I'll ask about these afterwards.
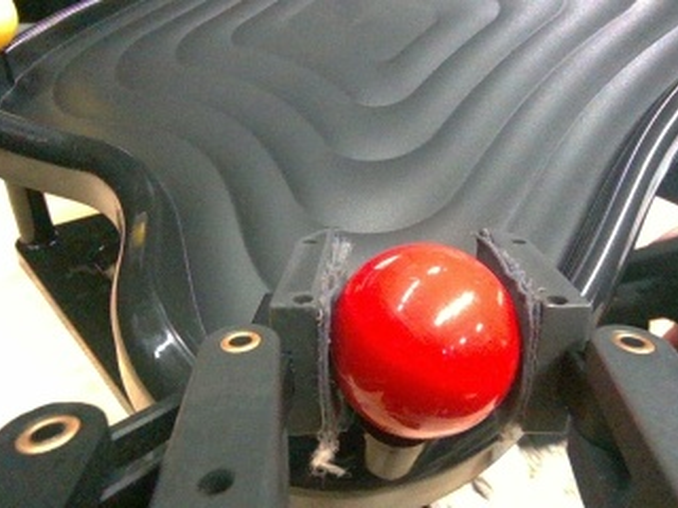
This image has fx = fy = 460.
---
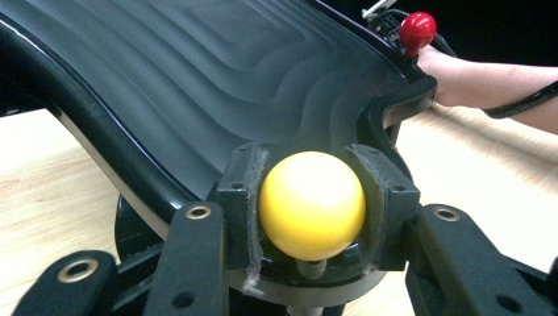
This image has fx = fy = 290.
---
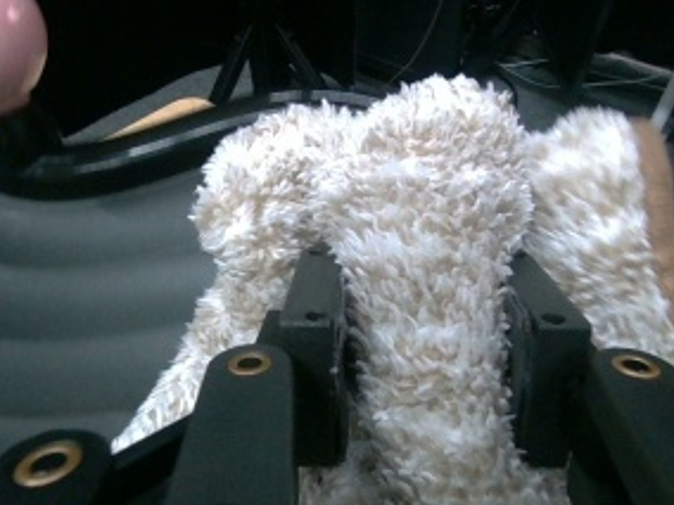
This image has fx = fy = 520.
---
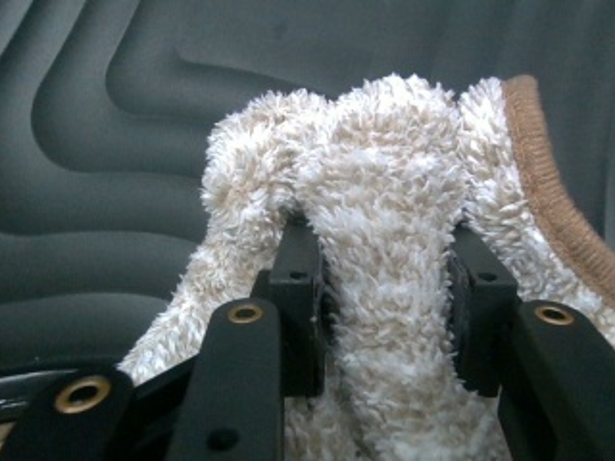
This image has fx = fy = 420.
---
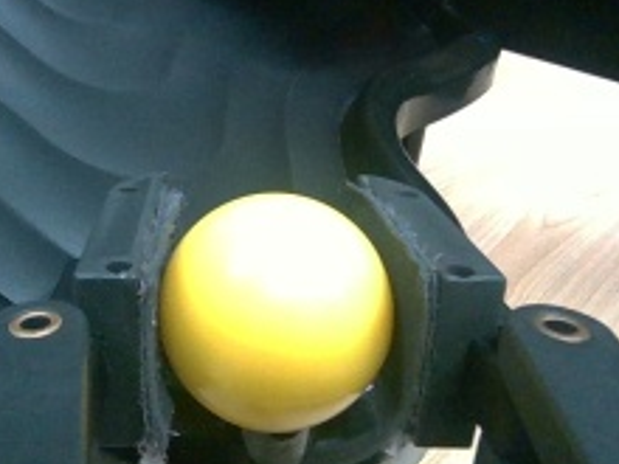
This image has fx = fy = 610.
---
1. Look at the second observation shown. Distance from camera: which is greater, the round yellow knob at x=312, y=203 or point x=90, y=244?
Point x=90, y=244.
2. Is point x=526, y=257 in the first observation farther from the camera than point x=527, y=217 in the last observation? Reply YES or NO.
NO.
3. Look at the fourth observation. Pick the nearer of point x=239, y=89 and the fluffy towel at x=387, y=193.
The fluffy towel at x=387, y=193.
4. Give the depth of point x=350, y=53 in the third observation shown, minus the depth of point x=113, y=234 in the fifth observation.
132.5 cm.
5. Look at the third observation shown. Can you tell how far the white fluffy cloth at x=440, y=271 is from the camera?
8.8 cm.
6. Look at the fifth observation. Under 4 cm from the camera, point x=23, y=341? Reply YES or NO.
NO.
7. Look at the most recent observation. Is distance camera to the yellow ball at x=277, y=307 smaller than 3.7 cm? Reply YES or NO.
NO.
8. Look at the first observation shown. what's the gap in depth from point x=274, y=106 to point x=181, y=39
3.3 cm.
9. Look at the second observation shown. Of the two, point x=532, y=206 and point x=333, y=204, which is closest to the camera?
Point x=333, y=204.
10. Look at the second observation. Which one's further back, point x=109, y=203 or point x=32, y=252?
Point x=109, y=203.
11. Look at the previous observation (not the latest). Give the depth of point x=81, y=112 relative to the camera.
13.7 cm.
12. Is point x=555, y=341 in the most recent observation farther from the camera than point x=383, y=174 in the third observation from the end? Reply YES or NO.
NO.
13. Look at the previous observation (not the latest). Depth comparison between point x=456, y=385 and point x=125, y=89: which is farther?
Point x=125, y=89.
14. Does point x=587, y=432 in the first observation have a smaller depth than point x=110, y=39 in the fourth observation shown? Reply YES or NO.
YES.
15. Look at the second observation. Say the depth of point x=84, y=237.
24.3 cm.
